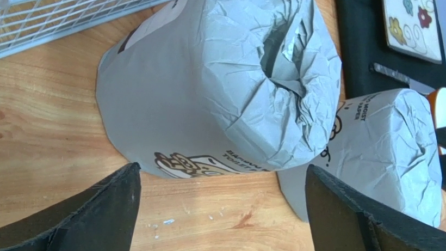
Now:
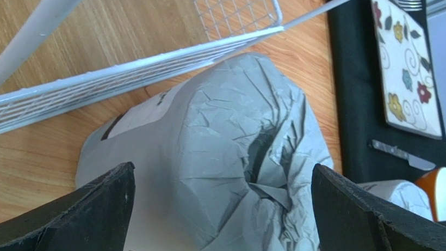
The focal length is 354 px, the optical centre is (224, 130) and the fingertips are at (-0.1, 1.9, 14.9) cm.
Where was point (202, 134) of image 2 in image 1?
[221, 23]
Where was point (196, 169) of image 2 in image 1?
[217, 54]
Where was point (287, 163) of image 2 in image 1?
[298, 60]
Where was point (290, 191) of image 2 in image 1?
[303, 81]
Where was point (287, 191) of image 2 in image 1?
[300, 82]
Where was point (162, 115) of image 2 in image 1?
[179, 13]
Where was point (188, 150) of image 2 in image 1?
[209, 36]
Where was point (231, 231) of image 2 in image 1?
[253, 113]
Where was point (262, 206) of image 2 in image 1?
[278, 93]
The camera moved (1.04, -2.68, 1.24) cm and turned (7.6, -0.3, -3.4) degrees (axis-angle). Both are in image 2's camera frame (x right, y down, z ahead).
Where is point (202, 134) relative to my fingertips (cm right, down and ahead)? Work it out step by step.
Match in image 1: (221, 23)
Lens distortion: small
Corrected for the turn = (221, 23) rotated by (-7.6, 0.3, 3.4) degrees = (228, 73)
Shift in y = 73 - 134 = -61 px
Pixels from centre = 73 - 130 = -57 px
Depth = (focal length × move down - pixels from centre × move ahead) / shift = (354 × (-2.68) - (-57) × 1.24) / (-61) = (-948.72 - (-70.68)) / (-61) = -878.04 / (-61) = 14.4 cm
Right of the camera = (x - centre x) × depth / focal length = (202 - 224) × 14.4 / 354 = -0.9 cm
Down from the camera = (y - centre y) × depth / focal length = (134 - 130) × 14.4 / 354 = 0.2 cm
From the fingertips = (right, down, depth) - fingertips = (-0.9, 0.2, 14.4) - (-0.1, 1.9, 14.9) = (-0.8, -1.7, -0.5) cm
Between the fingers? maybe
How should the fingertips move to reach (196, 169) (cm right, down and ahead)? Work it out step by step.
Match in image 1: (217, 54)
Lens distortion: small
Corrected for the turn = (217, 54) rotated by (-7.6, 0.3, 3.4) degrees = (222, 102)
Shift in y = 102 - 169 = -67 px
Pixels from centre = 102 - 130 = -28 px
Depth = (focal length × move down - pixels from centre × move ahead) / shift = (354 × (-2.68) - (-28) × 1.24) / (-67) = (-948.72 - (-34.72)) / (-67) = -914 / (-67) = 13.6 cm
Right of the camera = (x - centre x) × depth / focal length = (196 - 224) × 13.6 / 354 = -1.1 cm
Down from the camera = (y - centre y) × depth / focal length = (169 - 130) × 13.6 / 354 = 1.5 cm
From the fingertips = (right, down, depth) - fingertips = (-1.1, 1.5, 13.6) - (-0.1, 1.9, 14.9) = (-1.0, -0.4, -1.3) cm
Between the fingers? maybe
